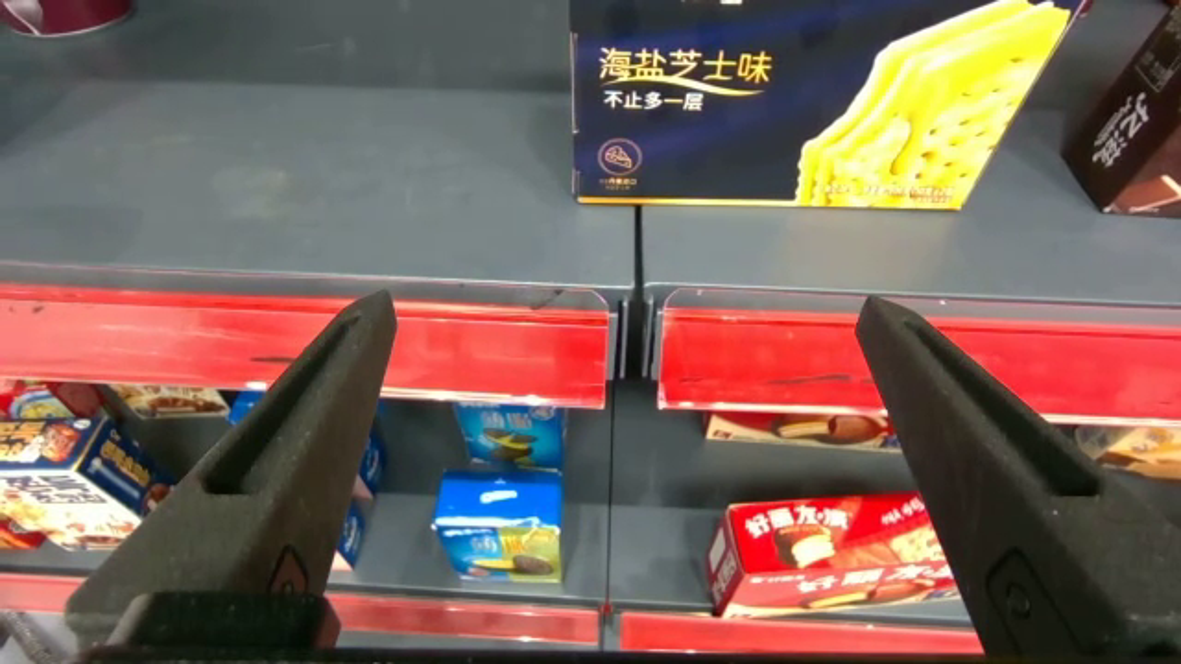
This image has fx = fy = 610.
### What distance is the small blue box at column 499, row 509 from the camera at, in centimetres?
Around 46.2 centimetres.

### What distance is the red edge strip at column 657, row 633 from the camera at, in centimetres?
Around 54.2 centimetres.

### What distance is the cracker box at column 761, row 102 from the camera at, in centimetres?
Around 22.3 centimetres.

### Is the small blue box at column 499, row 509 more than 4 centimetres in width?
Yep.

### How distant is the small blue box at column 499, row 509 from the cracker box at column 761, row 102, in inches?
Around 13.9 inches.

